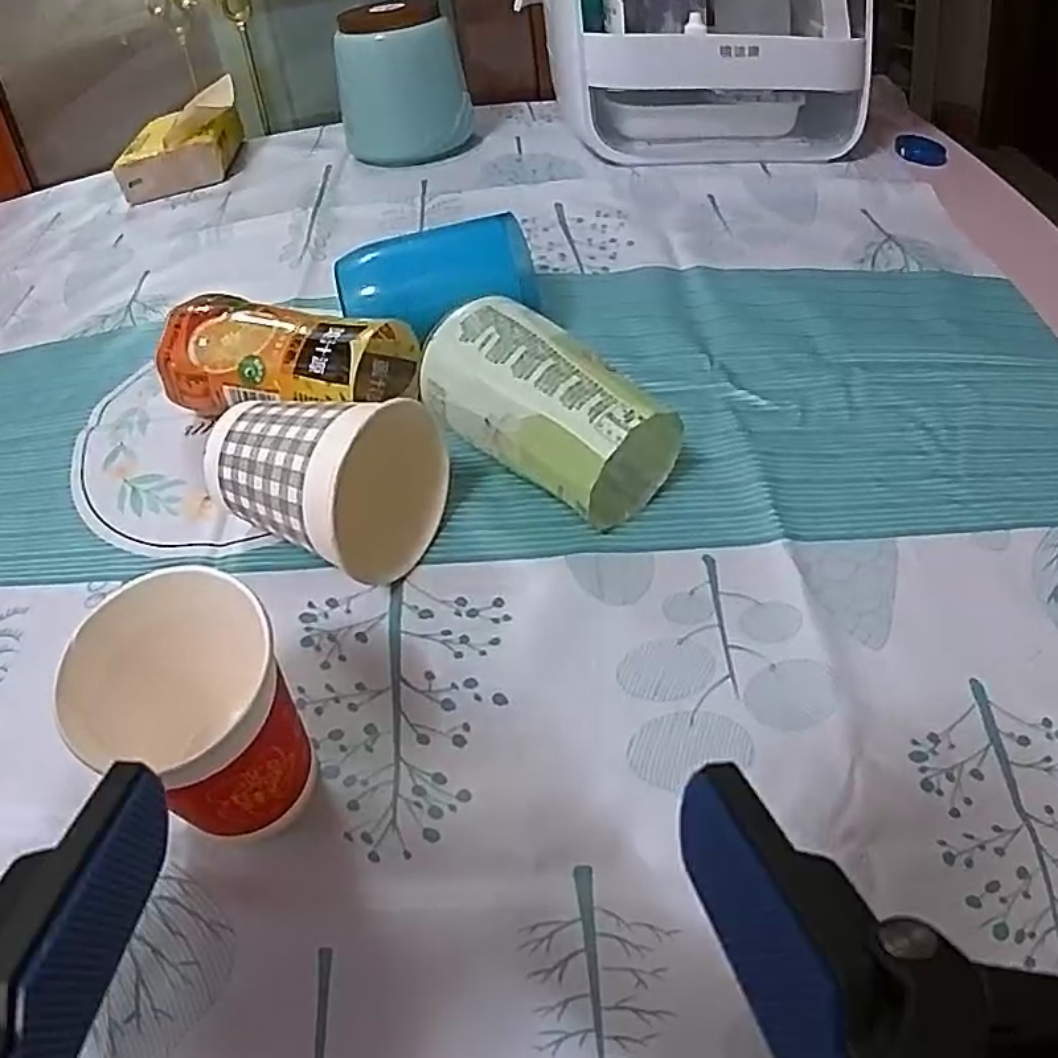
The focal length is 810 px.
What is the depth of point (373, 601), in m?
0.325
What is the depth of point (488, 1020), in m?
0.211
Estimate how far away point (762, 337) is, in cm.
40.4
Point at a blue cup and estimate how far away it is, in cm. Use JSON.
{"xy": [423, 274], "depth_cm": 39.4}
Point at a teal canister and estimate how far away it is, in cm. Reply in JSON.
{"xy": [394, 53], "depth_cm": 55.2}
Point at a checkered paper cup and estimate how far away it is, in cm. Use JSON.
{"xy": [351, 483], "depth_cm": 29.0}
